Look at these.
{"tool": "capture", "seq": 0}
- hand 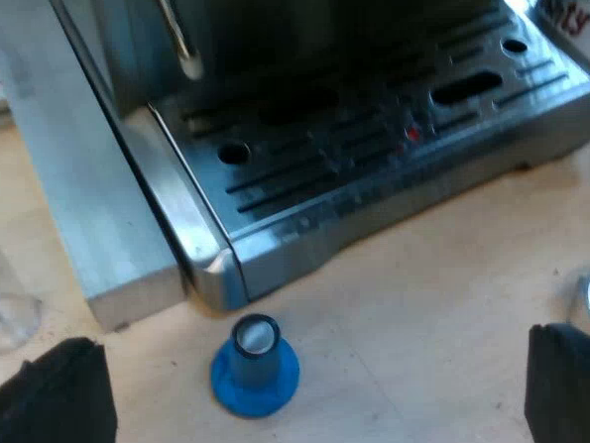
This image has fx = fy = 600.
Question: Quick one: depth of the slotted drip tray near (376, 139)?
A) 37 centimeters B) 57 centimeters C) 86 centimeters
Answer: A)

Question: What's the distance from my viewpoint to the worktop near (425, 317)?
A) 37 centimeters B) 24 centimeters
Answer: A)

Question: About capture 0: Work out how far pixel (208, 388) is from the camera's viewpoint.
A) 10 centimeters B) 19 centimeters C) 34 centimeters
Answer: C)

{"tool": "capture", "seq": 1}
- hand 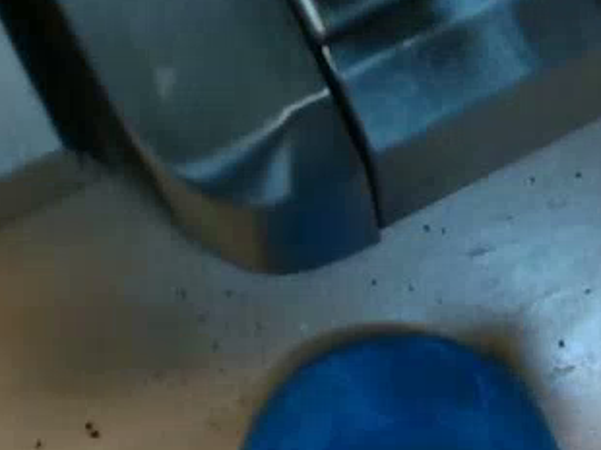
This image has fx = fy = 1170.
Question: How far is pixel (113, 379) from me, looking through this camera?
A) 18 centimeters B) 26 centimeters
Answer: A)

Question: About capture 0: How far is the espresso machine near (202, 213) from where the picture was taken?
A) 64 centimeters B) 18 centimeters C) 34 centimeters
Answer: C)

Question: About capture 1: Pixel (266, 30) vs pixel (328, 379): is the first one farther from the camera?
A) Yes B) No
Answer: B)

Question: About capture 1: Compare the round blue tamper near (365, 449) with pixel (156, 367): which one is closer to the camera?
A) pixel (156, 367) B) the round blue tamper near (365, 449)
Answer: B)

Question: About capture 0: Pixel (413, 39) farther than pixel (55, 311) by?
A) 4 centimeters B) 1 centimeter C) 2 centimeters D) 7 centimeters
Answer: D)

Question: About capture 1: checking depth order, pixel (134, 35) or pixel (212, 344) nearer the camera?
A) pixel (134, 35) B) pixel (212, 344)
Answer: A)

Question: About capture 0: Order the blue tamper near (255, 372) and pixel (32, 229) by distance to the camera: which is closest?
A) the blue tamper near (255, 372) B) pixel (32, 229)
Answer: A)

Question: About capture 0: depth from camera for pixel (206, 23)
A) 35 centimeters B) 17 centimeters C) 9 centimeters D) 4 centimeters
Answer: A)

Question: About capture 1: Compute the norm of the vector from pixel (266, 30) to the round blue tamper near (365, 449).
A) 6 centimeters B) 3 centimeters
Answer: A)

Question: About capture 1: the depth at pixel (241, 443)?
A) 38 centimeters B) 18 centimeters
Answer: B)

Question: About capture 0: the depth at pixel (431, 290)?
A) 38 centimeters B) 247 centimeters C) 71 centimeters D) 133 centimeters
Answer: A)

